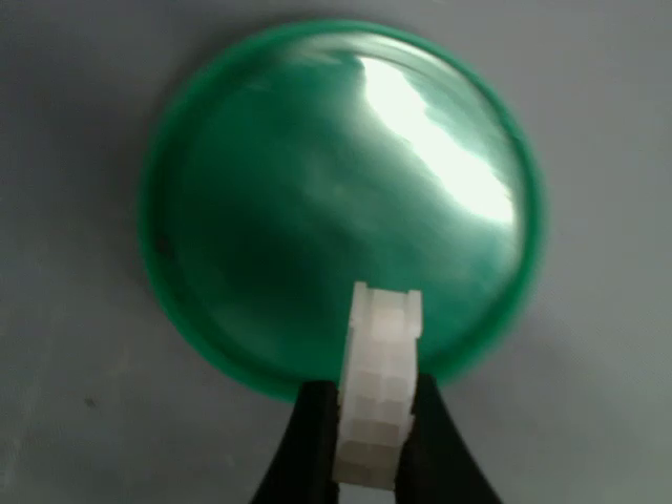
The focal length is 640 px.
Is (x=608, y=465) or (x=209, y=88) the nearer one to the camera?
(x=209, y=88)

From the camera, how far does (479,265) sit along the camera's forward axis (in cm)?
15.2

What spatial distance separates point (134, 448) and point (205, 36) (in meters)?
0.107

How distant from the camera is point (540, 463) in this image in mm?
180

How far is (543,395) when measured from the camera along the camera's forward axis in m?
0.171

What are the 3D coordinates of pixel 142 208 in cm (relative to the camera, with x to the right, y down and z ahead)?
(-4.3, -1.0, 14.1)

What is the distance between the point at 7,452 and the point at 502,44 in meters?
0.157

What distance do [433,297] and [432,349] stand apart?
0.047 ft

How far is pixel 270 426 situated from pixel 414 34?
0.104 meters

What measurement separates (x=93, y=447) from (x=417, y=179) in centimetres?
10.9

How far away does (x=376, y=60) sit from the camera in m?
0.133

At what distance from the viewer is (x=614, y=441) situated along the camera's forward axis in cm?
17.8

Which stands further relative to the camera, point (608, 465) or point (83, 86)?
point (608, 465)

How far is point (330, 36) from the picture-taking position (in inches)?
5.11

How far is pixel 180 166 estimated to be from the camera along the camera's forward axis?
0.139m

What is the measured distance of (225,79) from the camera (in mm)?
132

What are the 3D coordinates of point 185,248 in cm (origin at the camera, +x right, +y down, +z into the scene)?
(-3.5, -0.1, 14.7)

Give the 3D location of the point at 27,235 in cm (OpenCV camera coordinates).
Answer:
(-6.9, -0.4, 14.5)

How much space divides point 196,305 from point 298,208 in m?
0.034

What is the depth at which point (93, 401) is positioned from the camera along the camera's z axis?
0.163 m
